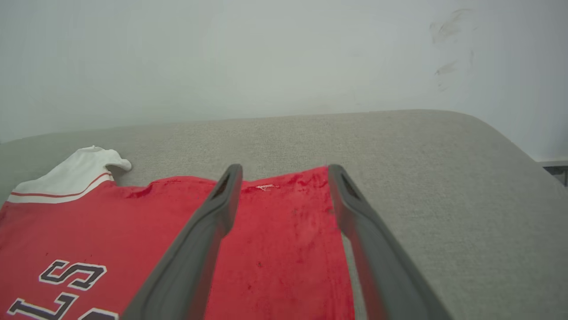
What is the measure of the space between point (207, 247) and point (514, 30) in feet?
2.269

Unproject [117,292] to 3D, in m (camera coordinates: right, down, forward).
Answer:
(-0.143, 0.116, 0.180)

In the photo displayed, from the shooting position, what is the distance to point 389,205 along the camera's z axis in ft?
0.745

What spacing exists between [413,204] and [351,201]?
7.23 inches

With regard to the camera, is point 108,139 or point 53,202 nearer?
point 53,202

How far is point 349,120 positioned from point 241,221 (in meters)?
0.261

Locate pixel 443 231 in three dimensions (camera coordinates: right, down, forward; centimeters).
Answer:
(15.1, 6.9, 19.9)

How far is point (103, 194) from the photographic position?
0.263 m

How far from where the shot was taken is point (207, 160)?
315mm

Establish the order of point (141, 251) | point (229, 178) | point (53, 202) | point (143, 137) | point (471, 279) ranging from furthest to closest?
point (143, 137) → point (53, 202) → point (141, 251) → point (471, 279) → point (229, 178)

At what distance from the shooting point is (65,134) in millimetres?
468

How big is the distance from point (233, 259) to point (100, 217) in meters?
0.175

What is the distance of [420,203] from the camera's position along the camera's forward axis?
226mm

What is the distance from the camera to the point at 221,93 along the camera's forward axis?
55.7cm

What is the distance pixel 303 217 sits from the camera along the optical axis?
0.221m

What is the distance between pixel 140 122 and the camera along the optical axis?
0.622 meters

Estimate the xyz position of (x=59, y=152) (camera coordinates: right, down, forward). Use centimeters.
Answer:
(-42.1, -1.1, 39.0)

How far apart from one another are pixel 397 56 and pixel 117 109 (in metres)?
0.742

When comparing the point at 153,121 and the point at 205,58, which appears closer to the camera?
the point at 205,58

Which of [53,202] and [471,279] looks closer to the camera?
[471,279]

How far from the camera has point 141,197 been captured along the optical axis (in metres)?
0.259

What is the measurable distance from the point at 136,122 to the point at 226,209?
2.261 ft

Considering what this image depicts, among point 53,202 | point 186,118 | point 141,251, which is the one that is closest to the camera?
point 141,251
